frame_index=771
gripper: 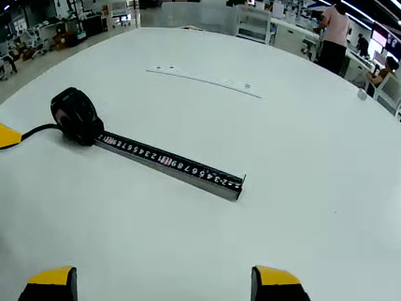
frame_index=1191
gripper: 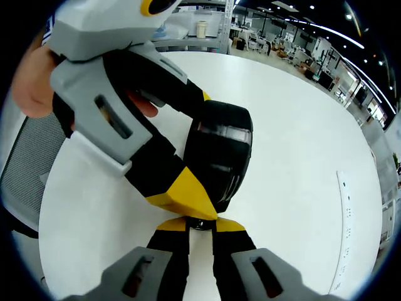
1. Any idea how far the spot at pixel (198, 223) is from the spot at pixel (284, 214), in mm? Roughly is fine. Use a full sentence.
In the real scene, the spot at pixel (198, 223) and the spot at pixel (284, 214) are separated by 109 mm, point to point.
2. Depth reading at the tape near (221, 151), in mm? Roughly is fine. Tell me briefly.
The scene depth at the tape near (221, 151) is 78 mm.
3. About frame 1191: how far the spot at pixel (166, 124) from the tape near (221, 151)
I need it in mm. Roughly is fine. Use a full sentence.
The distance from the spot at pixel (166, 124) to the tape near (221, 151) is 138 mm.
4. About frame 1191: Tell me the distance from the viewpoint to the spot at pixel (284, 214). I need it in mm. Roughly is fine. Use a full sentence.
The camera is separated from the spot at pixel (284, 214) by 131 mm.
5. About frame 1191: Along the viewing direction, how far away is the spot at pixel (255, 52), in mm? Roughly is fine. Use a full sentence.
The distance from the camera to the spot at pixel (255, 52) is 2909 mm.
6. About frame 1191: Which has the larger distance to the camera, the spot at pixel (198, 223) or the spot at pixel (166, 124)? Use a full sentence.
Seen from the camera, of the spot at pixel (198, 223) and the spot at pixel (166, 124) the further one is the spot at pixel (166, 124).
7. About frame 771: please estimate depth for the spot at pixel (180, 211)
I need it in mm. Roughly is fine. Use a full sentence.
From the lens, the spot at pixel (180, 211) is about 218 mm away.
